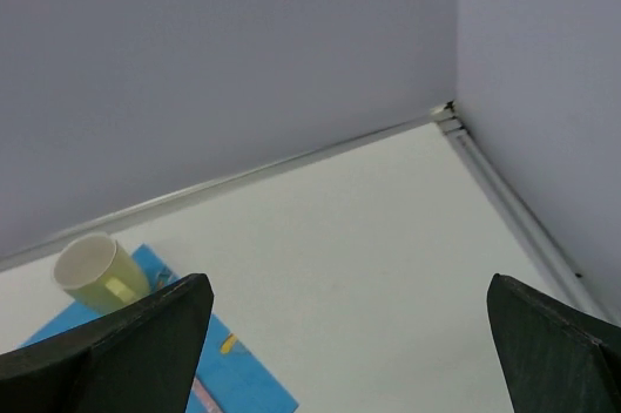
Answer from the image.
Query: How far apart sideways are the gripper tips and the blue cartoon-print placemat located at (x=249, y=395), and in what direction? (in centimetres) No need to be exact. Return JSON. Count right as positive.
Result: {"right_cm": -11}
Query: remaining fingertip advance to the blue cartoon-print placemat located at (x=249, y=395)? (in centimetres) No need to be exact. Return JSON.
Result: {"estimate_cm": 11}
